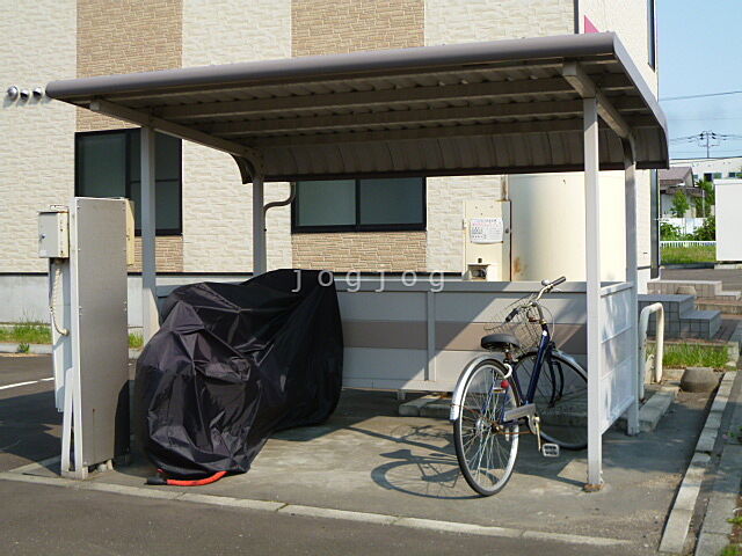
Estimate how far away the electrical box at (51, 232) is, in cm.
577.1
